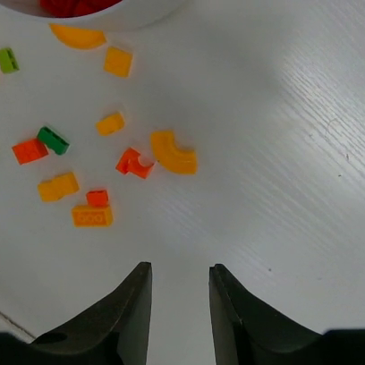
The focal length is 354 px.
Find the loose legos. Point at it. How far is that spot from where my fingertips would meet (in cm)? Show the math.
Where the fingertips would meet: at (179, 270), depth ≈ 14.9 cm
Loose legos: at (56, 187), depth ≈ 29.2 cm
Forward = object depth − fingertip depth = 29.2 − 14.9 = 14.3 cm
Right of the fingertips ≈ -10.6 cm
Down from the fingertips ≈ -4.8 cm
Straight-line distance = √(forward² + right² + down²) = √(14.3² + (-10.6)² + (-4.8)²) = 18.4 cm
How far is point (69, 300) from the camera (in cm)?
34.9
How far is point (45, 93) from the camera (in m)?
0.27
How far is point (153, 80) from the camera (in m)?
0.25
